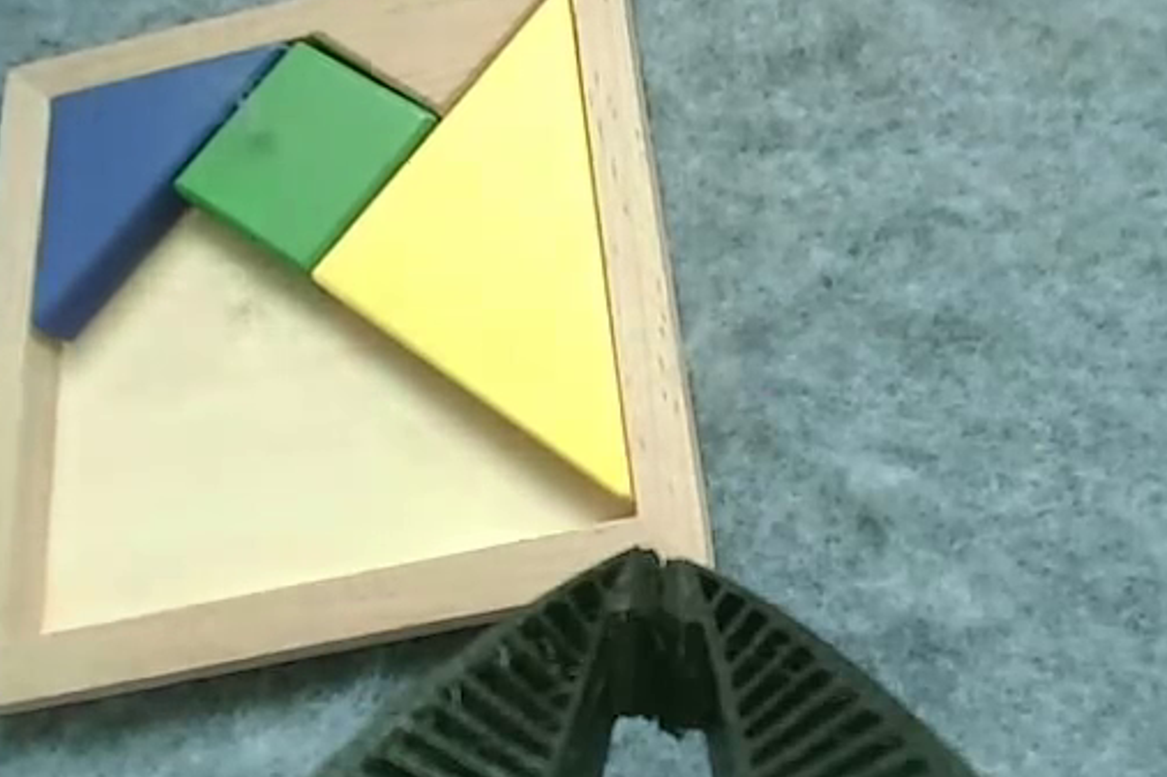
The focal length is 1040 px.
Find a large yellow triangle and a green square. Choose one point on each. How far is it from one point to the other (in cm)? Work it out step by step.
Large yellow triangle: pixel (501, 270), depth ≈ 16.7 cm
Green square: pixel (303, 148), depth ≈ 18.0 cm
Gap across the image ≈ 4.3 cm
Depth gap = 18.0 − 16.7 = 1.3 cm
Straight-line distance = √(gap across the image² + depth gap²) = √(4.3² + 1.3²) = 4.5 cm
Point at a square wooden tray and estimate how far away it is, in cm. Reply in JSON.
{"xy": [669, 409], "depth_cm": 15.5}
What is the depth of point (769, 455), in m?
0.159
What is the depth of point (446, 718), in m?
0.093
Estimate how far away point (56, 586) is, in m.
0.167
